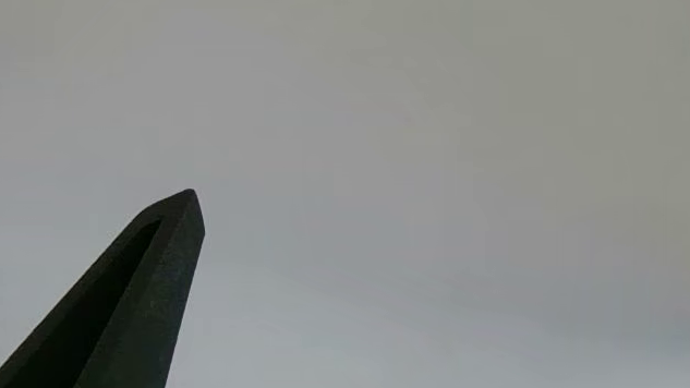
Q1. Give an estimate of the distance between pixel x=229, y=356 and pixel x=81, y=86.
Options: 10.7 cm | 31.9 cm | 18.5 cm | 55.2 cm
A1. 18.5 cm

Q2. Give an estimate of the distance between pixel x=162, y=130 and pixel x=675, y=184.
Options: 35.2 cm | 55.6 cm
A2. 35.2 cm

Q3. Give an estimate of the distance between pixel x=451, y=226 and pixel x=374, y=19.
Options: 16.7 cm | 4.7 cm | 8.9 cm
A3. 16.7 cm

Q4. depth of pixel x=298, y=208
Options: 11.6 cm | 22.1 cm | 79.3 cm | 41.8 cm
A4. 41.8 cm

Q5. Report the depth value at pixel x=675, y=184.
Options: 49.2 cm | 23.8 cm | 101.7 cm | 11.5 cm
A5. 49.2 cm

Q6. Pixel x=162, y=130 is less than 90 cm from camera, true?
Options: No | Yes
A6. Yes

